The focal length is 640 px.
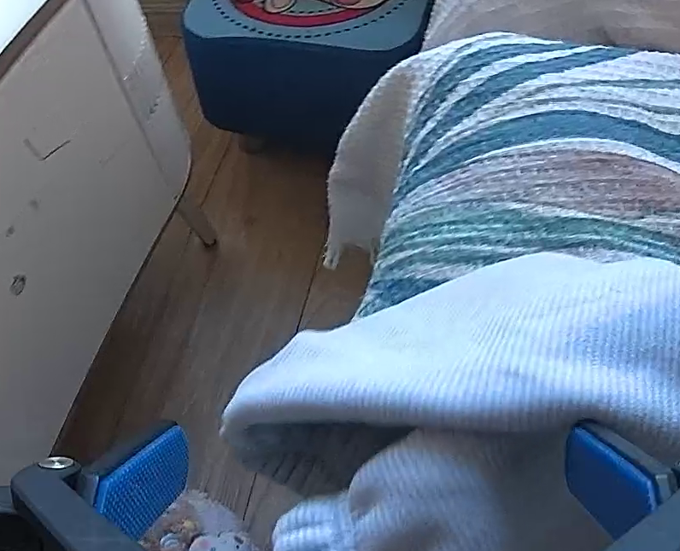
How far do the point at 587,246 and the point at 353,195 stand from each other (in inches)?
10.52

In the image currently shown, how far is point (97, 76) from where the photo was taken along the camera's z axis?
1.252 ft

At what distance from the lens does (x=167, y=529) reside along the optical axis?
0.51 m

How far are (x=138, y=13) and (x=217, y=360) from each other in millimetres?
374

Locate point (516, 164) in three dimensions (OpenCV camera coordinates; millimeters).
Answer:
(78, -50, 277)

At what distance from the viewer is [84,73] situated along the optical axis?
0.37 meters

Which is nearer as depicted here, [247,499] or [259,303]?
[247,499]

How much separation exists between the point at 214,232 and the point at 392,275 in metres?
0.48

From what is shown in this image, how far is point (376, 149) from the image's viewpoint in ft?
1.40

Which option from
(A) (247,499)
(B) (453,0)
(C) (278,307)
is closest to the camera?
(B) (453,0)

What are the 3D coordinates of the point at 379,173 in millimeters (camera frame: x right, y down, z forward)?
(27, -70, 437)

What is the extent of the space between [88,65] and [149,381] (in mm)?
389

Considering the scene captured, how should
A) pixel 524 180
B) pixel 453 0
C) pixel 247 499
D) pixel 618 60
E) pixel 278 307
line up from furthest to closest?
pixel 278 307 > pixel 247 499 > pixel 453 0 > pixel 618 60 > pixel 524 180

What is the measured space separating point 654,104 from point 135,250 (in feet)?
1.25

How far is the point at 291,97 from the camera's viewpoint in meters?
0.64

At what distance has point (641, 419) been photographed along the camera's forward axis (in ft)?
0.44

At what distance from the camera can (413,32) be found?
0.57 metres

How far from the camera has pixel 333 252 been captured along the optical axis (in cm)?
53.9

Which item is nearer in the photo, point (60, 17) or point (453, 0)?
point (60, 17)

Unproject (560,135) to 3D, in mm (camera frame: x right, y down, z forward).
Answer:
(100, -64, 276)

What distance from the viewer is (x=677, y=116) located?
0.29m

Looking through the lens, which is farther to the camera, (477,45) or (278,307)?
(278,307)

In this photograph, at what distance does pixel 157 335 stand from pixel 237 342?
94 millimetres
